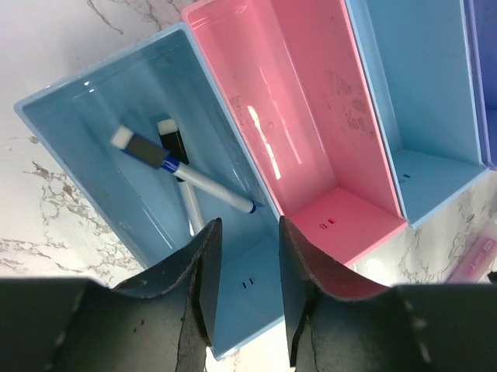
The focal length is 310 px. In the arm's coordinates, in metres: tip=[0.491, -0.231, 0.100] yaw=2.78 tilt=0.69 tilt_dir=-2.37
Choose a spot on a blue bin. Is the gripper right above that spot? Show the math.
Blue bin: at (161, 77)
Going straight down, the gripper lands at: (217, 188)
Gap right in the image ≈ -0.032 m
Gap up in the image ≈ 0.073 m
Image right, in the arm's axes = (cos(yaw), sin(yaw)) = (cos(2.78), sin(2.78)) = (-0.935, 0.354)
Image up, in the arm's axes = (-sin(yaw), cos(yaw)) = (-0.354, -0.935)
Move = gap right * image right + gap up * image up = -0.032 * (-0.935, 0.354) + 0.073 * (-0.354, -0.935) = (0.004, -0.080) m
Goal = tip + move = (0.491, -0.231) + (0.004, -0.080) = (0.495, -0.311) m
Distance to move = sqrt(0.004^2 + (-0.080)^2) = 0.080 m
Lined up (within 0.02 m)? 0.080 >= 0.02, so no
